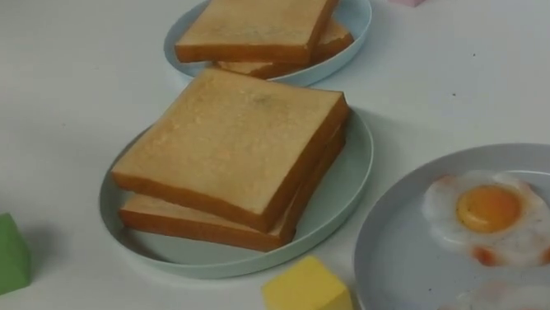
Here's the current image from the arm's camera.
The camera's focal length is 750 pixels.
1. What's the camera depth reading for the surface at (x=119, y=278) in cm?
Estimated at 48.5 cm.
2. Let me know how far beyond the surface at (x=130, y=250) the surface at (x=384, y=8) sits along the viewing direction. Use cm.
21.8 cm farther.
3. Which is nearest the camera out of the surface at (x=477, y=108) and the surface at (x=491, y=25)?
Going with the surface at (x=477, y=108).
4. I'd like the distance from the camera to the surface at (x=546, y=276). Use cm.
About 40.6 cm from the camera.
